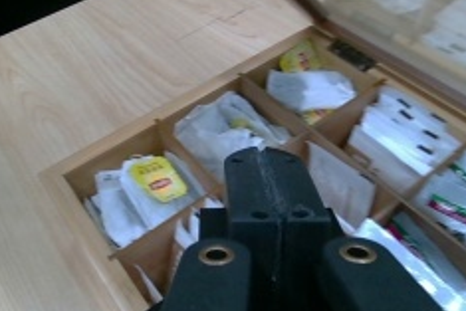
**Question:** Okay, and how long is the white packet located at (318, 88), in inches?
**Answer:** 2.3 in

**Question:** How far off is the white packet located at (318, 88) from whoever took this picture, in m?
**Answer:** 0.310 m

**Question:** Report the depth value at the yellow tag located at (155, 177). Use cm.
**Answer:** 26.6 cm

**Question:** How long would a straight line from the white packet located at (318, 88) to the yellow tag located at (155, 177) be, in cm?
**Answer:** 13.3 cm

